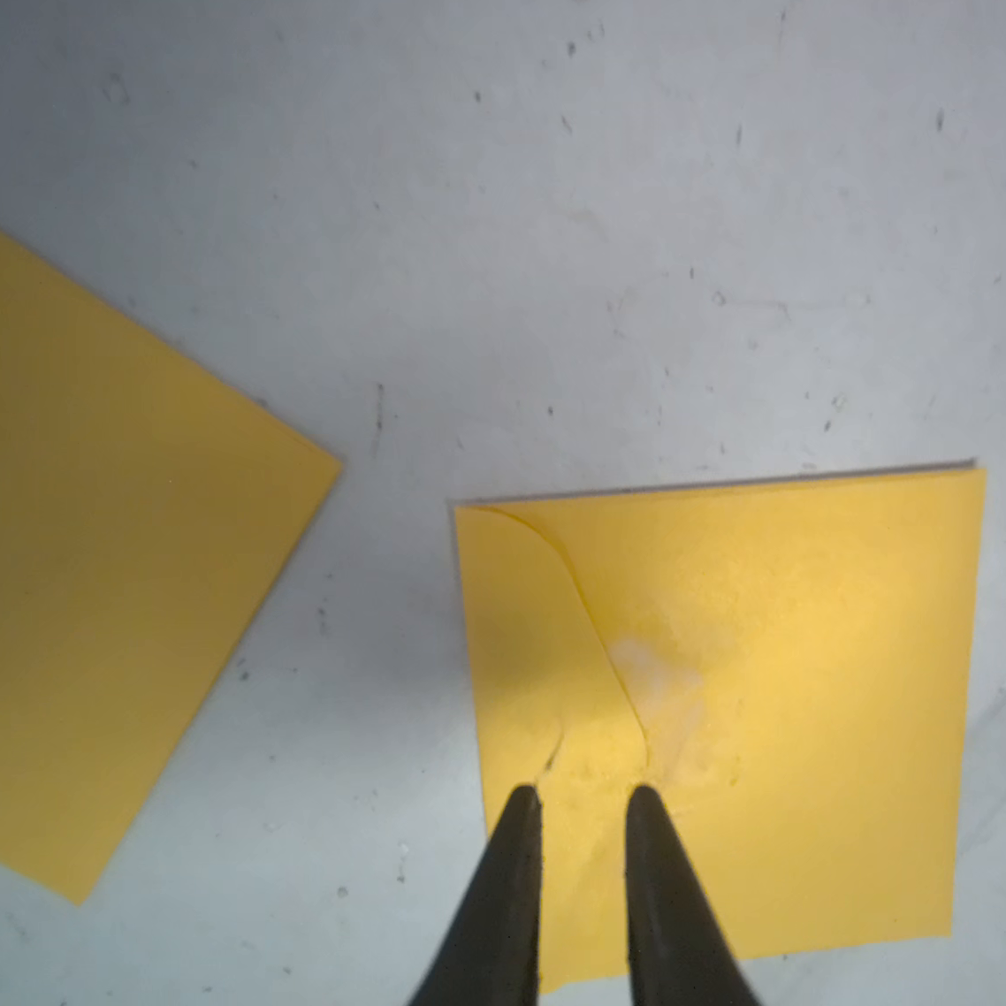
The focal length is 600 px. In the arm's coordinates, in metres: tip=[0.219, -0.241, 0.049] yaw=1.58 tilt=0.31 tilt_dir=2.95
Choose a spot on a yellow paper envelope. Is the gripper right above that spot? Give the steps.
Yellow paper envelope: pixel (35, 510)
Spot straight below the gripper: (581, 704)
Error right in the image ≈ -0.105 m
Error up in the image ≈ 0.042 m
Image right, in the arm's axes = (cos(yaw), sin(yaw)) = (cos(1.58), sin(1.58)) = (-0.009, 1.000)
Image up, in the arm's axes = (-sin(yaw), cos(yaw)) = (-1.000, -0.009)
Move = error right × image right + error up × image up = -0.105 × (-0.009, 1.000) + 0.042 × (-1.000, -0.009) = (-0.041, -0.105) m
Target = tip + move = (0.219, -0.241) + (-0.041, -0.105) = (0.178, -0.346) m
Distance to move = √((-0.041)² + (-0.105)²) = 0.113 m
Lined up (within 0.02 m)? 0.113 ≥ 0.02, so no
